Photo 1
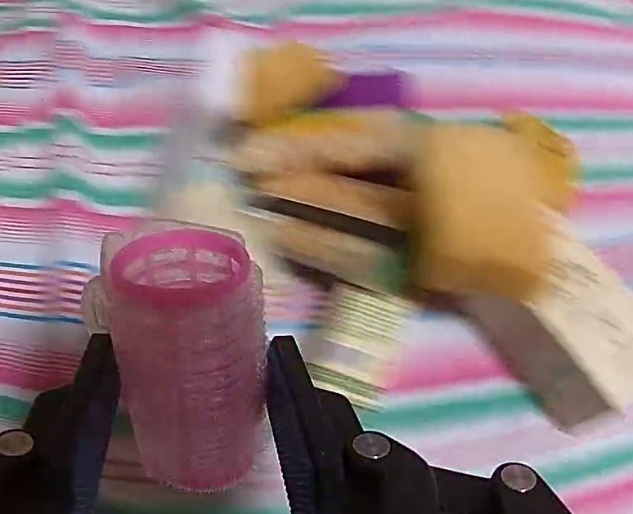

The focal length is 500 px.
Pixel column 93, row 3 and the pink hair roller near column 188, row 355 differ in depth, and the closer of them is the pink hair roller near column 188, row 355.
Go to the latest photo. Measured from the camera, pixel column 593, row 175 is three hundred nineteen millimetres away.
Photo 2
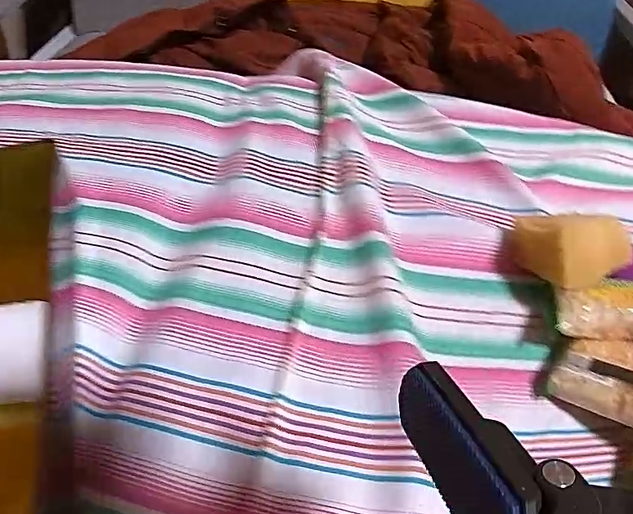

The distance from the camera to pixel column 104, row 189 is three hundred thirty millimetres.
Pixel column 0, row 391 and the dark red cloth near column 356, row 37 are seven hundred sixteen millimetres apart.
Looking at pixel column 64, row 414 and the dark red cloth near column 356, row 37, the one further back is the dark red cloth near column 356, row 37.
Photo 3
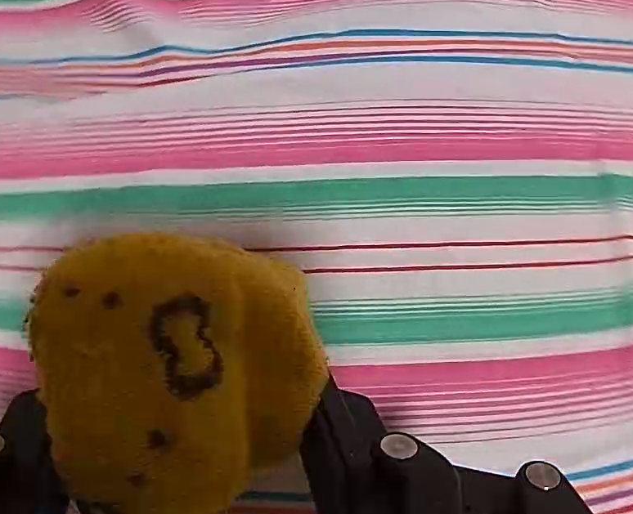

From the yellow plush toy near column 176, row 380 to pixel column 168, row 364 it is three millimetres.
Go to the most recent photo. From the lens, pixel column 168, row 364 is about seventy-two millimetres away.
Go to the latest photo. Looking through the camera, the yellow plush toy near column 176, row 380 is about seventy-one millimetres away.
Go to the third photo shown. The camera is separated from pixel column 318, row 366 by eighty-seven millimetres.
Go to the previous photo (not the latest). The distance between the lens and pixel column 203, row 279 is two hundred eighty-four millimetres.
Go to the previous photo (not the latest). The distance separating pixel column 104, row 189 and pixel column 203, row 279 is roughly one hundred thirteen millimetres.
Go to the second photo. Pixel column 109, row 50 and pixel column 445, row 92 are four hundred seventy-five millimetres apart.
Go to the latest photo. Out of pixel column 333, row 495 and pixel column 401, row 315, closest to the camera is pixel column 333, row 495.
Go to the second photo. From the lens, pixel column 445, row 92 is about six hundred thirty-eight millimetres away.
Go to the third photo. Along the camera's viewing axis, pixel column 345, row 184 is one hundred seventy-five millimetres out.
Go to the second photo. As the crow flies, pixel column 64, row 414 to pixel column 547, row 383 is two hundred fifty-seven millimetres.
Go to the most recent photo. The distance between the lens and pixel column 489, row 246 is one hundred sixty-six millimetres.
